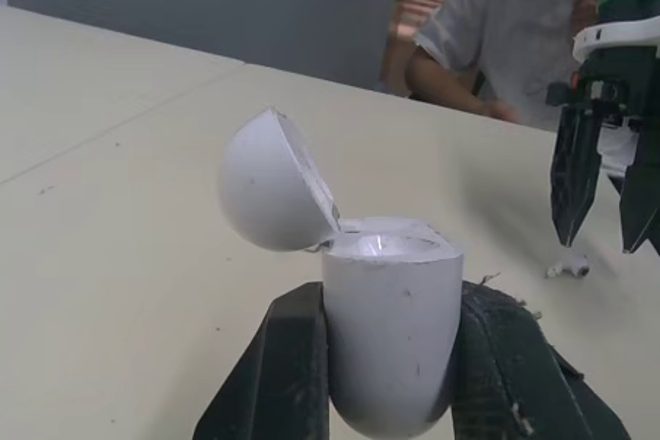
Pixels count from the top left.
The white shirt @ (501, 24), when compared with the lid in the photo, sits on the right.
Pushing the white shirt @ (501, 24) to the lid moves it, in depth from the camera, closer
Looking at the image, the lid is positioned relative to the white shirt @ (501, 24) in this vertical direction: down.
